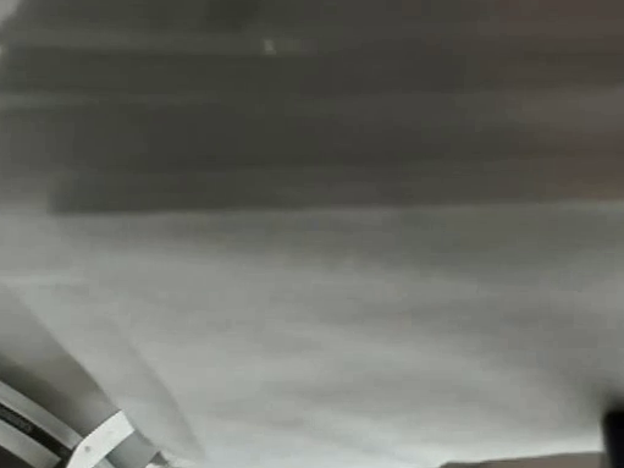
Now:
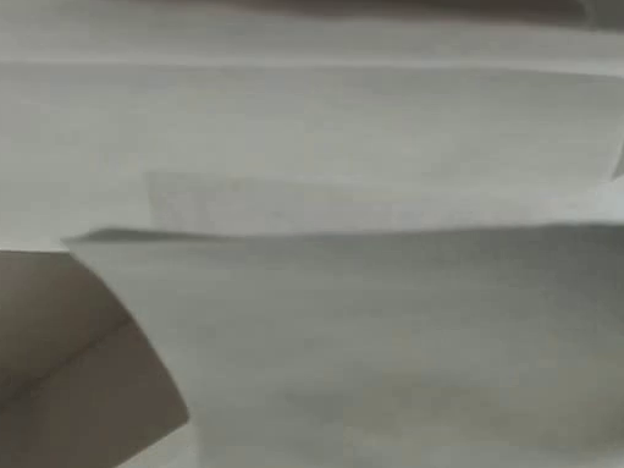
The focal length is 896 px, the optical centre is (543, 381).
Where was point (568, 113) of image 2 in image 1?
out of view
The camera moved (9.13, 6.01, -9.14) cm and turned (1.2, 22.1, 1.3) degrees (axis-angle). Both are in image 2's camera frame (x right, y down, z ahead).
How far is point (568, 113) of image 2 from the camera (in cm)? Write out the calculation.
In image 1: out of view, so can't triangulate
Depth by eye: about 25.8 cm
